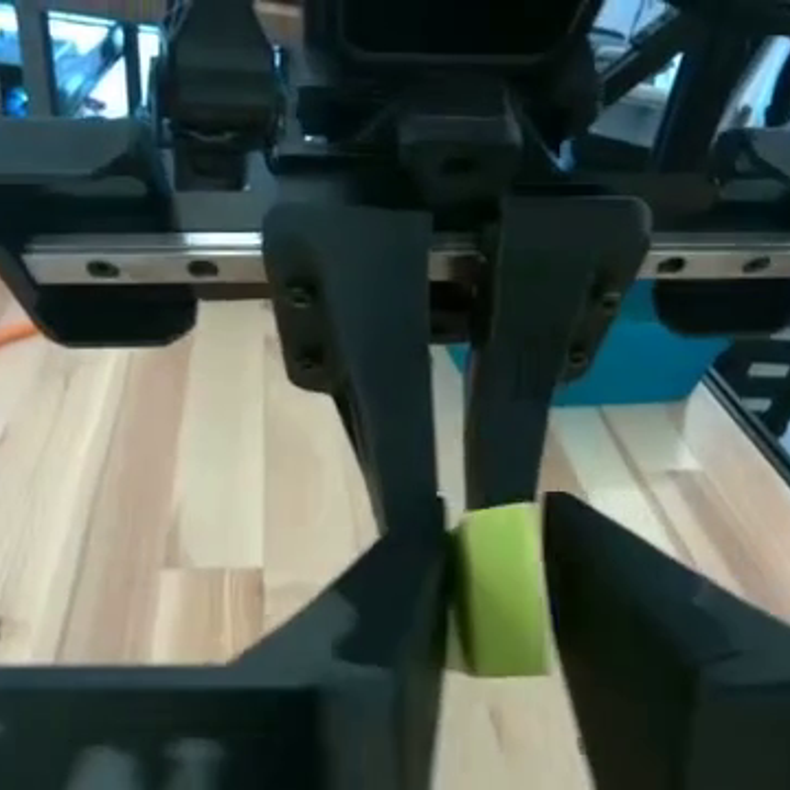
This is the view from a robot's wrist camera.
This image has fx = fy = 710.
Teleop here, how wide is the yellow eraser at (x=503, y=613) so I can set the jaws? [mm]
About 11mm across.
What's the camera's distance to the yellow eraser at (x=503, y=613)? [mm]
It's 85mm away.
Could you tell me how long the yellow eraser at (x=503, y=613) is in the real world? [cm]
My estimate is 2.0cm.
